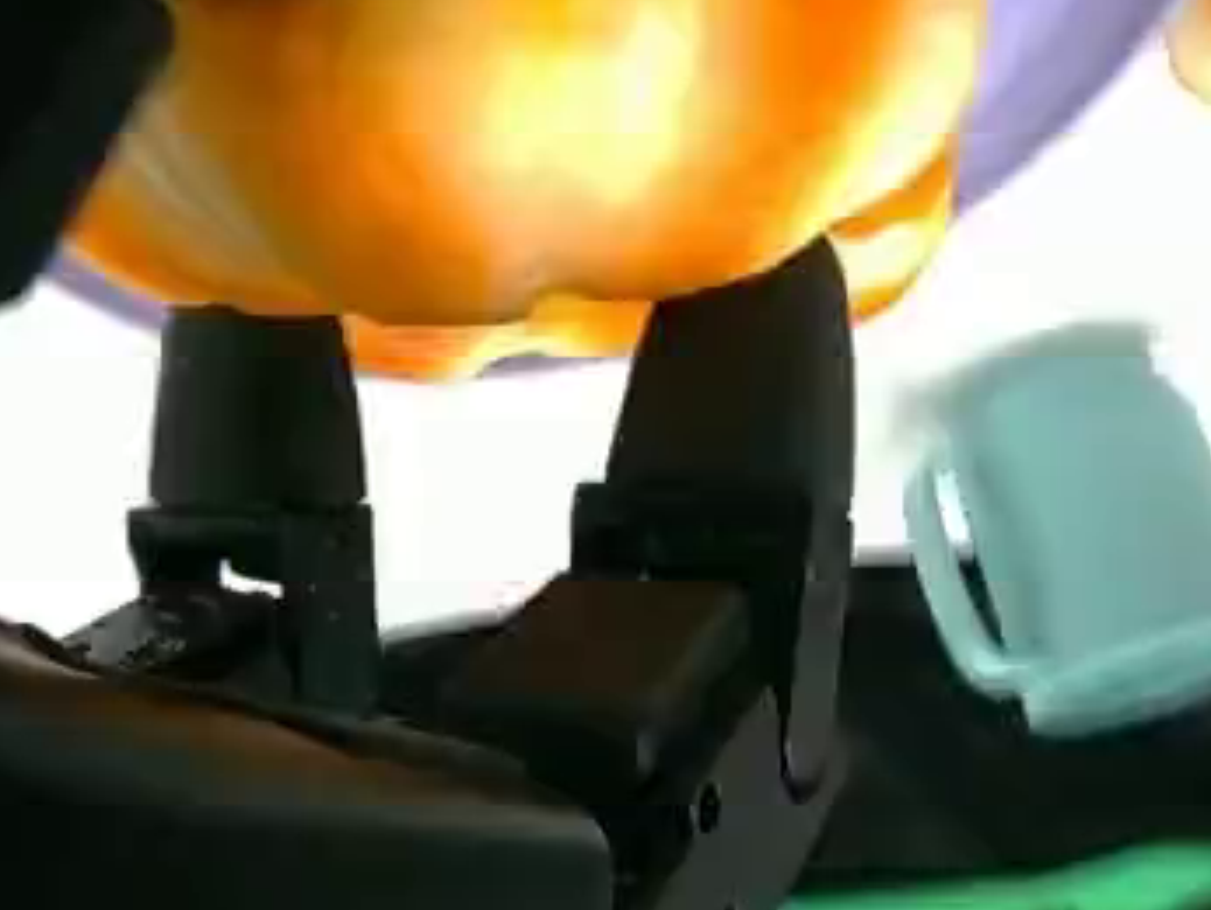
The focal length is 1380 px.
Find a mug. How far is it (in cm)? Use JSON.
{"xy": [1139, 600], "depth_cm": 35.7}
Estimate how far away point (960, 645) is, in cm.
37.2
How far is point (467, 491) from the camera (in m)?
0.404
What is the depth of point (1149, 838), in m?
0.844
